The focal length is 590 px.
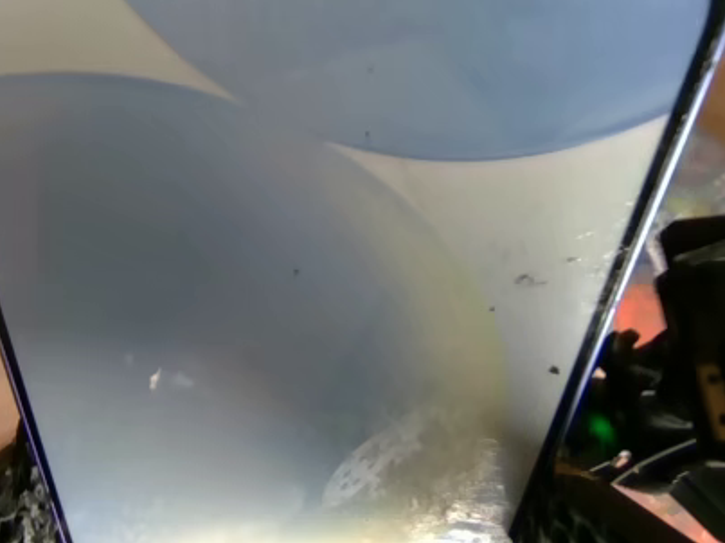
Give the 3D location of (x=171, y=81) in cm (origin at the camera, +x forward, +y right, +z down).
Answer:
(5.9, -2.0, -2.0)

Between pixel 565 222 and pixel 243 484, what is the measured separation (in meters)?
0.062

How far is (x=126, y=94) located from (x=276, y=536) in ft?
0.251

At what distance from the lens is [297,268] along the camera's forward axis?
0.237 feet

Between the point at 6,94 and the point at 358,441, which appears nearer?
the point at 6,94

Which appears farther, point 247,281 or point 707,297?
point 707,297

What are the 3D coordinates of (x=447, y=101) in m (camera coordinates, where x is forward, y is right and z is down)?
(0.065, 0.009, -0.018)

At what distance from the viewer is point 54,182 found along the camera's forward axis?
63 mm

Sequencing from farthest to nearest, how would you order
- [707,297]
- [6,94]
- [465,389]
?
[707,297] → [465,389] → [6,94]

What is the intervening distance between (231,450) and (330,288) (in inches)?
1.28

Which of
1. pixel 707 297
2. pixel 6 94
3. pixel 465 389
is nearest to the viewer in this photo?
pixel 6 94

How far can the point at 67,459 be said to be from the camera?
0.280 feet

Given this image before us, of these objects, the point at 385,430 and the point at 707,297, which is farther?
the point at 707,297

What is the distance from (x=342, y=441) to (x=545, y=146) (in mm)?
50

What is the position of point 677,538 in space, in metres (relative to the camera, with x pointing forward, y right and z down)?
(0.072, 0.036, 0.031)

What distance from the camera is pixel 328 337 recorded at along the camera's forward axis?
78 mm

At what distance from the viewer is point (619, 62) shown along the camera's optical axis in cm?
6.2

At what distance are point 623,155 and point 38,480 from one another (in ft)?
0.307

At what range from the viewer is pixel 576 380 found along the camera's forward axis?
88 mm

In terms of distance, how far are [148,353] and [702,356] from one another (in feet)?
0.991

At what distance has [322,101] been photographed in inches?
2.47

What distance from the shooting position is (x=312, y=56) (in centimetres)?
6.0

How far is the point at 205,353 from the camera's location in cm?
7.8
